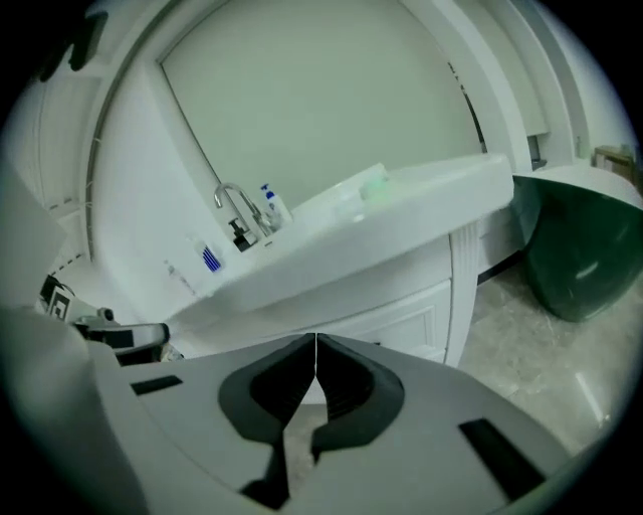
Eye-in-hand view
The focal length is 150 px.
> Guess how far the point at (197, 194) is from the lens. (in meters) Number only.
0.613
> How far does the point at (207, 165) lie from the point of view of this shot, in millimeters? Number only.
685
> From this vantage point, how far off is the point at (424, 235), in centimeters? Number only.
11.8
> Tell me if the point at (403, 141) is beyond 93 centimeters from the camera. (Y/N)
N.
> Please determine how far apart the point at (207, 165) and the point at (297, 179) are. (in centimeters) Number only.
56.5
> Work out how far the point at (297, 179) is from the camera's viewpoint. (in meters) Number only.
0.724
